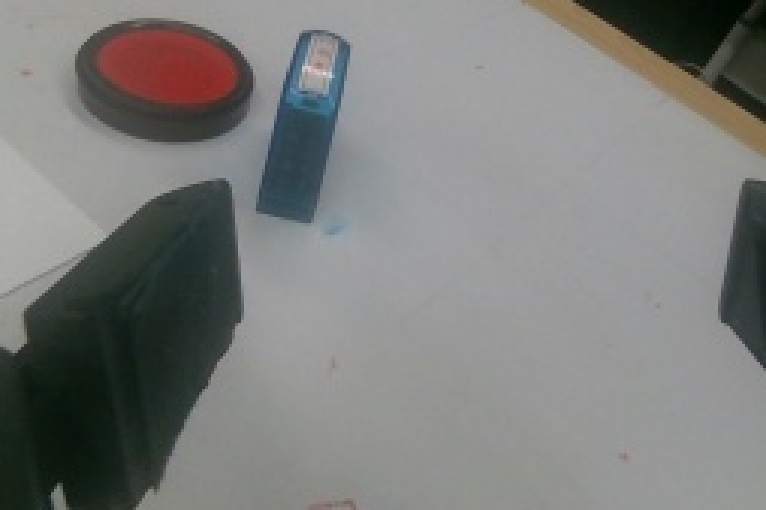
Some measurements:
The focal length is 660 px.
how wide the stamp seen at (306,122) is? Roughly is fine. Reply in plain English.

The real width of the stamp seen at (306,122) is roughly 2 cm.

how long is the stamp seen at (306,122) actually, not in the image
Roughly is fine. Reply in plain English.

A ruler laid along the stamp seen at (306,122) would read about 7 cm.

